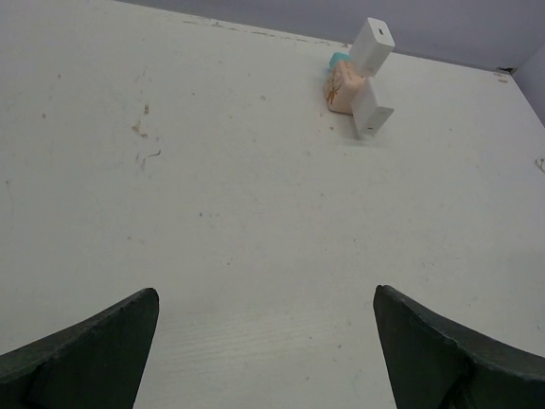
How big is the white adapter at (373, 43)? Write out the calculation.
Actual size ~ 7.2 cm
Edge pixels: (357, 72), (385, 25)
Size in the image = sqrt((385 - 357)**2 + (72 - 25)**2) = 55 px
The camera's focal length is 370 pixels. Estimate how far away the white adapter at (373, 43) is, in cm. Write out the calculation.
Depth = focal length * actual size / size in the image = 370 * 7.2 / 55 = 48.4 cm
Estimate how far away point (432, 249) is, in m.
0.50
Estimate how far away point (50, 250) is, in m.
0.33
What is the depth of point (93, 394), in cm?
9.6
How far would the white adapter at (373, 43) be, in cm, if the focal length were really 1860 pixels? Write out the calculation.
Depth = focal length * actual size / size in the image = 1860 * 7.2 / 55 = 243.5 cm
